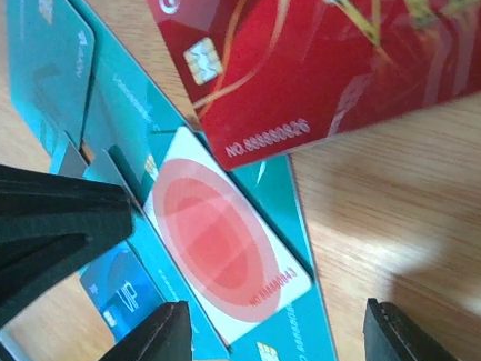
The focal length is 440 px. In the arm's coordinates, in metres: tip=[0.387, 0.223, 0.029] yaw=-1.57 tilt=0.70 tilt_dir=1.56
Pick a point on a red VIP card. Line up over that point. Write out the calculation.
Red VIP card: at (389, 19)
Where the gripper would land: (322, 285)
Error right in the image ~ 0.012 m
Error up in the image ~ 0.063 m
Image right, in the arm's axes = (cos(yaw), sin(yaw)) = (cos(-1.57), sin(-1.57)) = (0.001, -1.000)
Image up, in the arm's axes = (-sin(yaw), cos(yaw)) = (1.000, 0.001)
Move = error right * image right + error up * image up = 0.012 * (0.001, -1.000) + 0.063 * (1.000, 0.001) = (0.063, -0.012) m
Target = tip + move = (0.387, 0.223) + (0.063, -0.012) = (0.450, 0.211) m
Length of the move = sqrt(0.063**2 + (-0.012)**2) = 0.064 m
Lined up before the move (within 0.02 m)? 0.064 >= 0.02, so no
